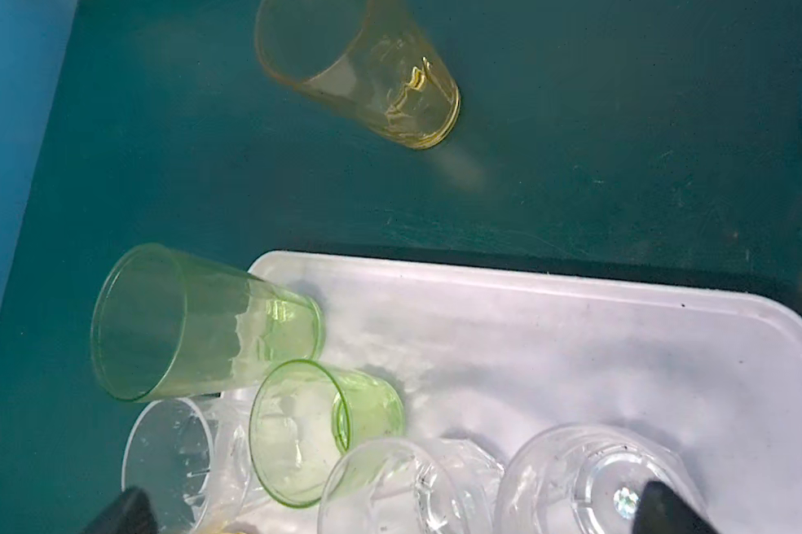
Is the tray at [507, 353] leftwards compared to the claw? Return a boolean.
False
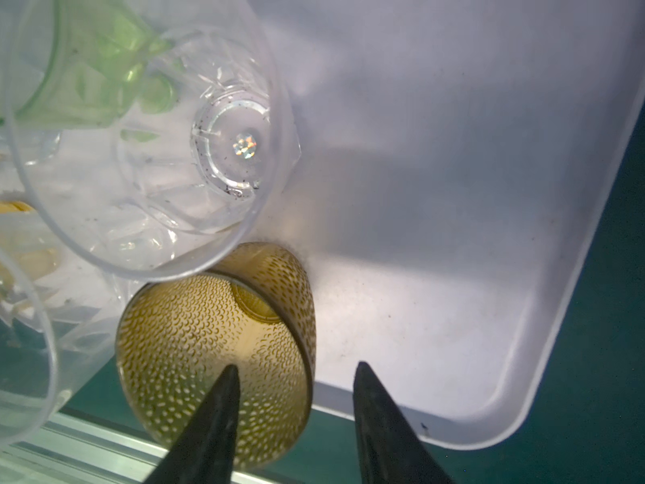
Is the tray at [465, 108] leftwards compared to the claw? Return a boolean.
False
